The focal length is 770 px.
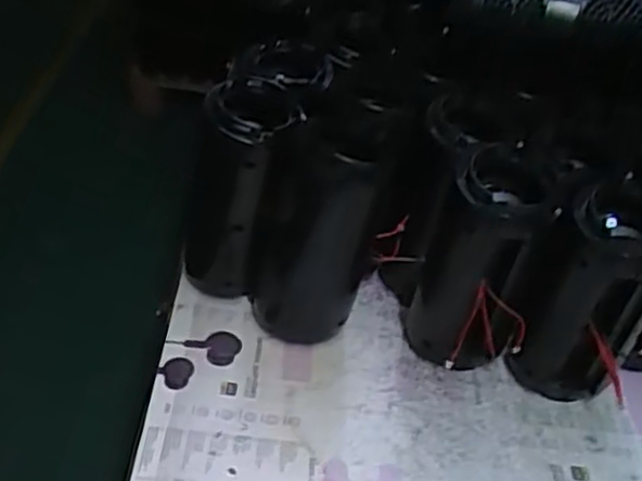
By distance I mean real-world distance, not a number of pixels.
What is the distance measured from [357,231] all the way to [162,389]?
0.155 meters

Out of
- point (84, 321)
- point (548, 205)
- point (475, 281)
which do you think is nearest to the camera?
point (548, 205)

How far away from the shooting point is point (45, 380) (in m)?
1.248

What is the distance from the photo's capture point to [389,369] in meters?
0.504

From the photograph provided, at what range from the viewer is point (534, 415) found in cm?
48.9

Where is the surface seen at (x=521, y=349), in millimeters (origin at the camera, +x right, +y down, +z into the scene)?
(123, 67, 482)

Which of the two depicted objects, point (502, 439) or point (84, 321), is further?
point (84, 321)

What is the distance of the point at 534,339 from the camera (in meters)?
0.475

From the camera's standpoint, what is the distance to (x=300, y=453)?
0.443m

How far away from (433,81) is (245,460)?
283 mm

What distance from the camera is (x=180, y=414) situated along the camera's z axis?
456 mm

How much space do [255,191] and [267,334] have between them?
100 mm

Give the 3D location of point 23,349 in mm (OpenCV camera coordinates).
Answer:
(-523, 191, 1332)

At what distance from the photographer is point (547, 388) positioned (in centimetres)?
49.9

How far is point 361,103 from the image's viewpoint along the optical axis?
1.684 feet

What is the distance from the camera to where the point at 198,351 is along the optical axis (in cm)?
49.4

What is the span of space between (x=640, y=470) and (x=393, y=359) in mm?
160

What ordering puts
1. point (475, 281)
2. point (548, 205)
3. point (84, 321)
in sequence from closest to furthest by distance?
point (548, 205) → point (475, 281) → point (84, 321)

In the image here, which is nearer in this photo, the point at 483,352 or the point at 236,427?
the point at 236,427

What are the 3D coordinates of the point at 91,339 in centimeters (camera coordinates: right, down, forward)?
(-36.7, 15.9, 122.0)

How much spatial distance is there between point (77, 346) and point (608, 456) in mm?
941

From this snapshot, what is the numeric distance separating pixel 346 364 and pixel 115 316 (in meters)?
0.798

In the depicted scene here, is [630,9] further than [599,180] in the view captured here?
Yes
